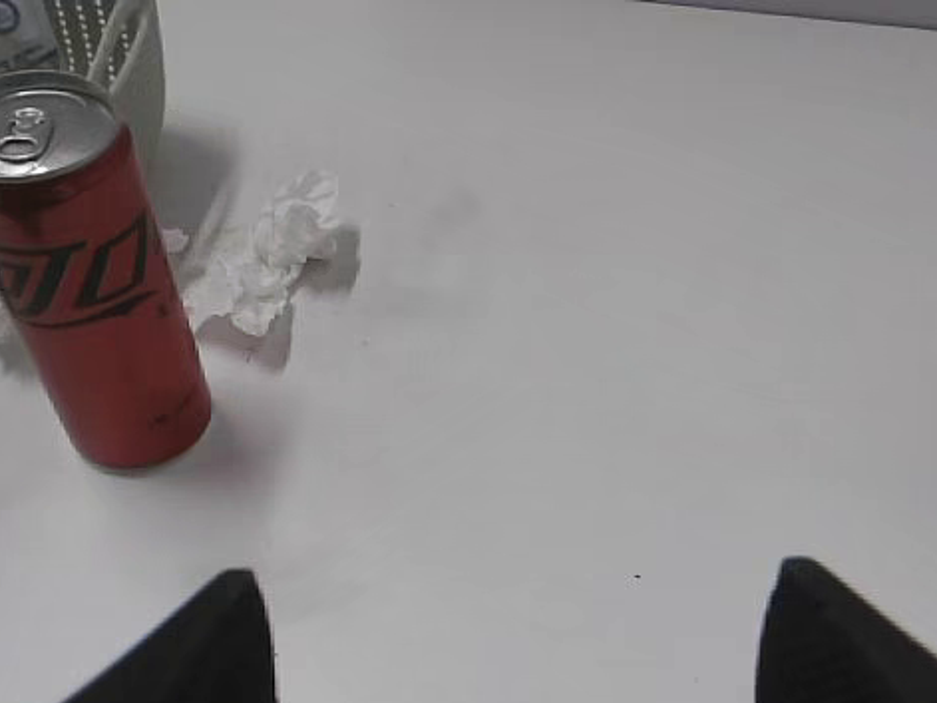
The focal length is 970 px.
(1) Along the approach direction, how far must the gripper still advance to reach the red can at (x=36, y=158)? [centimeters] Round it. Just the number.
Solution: 19
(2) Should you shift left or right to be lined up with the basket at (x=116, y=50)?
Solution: left
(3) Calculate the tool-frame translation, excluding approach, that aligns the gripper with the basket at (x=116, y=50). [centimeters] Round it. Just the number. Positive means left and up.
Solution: [18, 5]
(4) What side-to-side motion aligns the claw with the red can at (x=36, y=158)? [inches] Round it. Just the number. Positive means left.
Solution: 5
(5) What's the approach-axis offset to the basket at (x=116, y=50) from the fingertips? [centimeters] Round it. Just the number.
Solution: 39
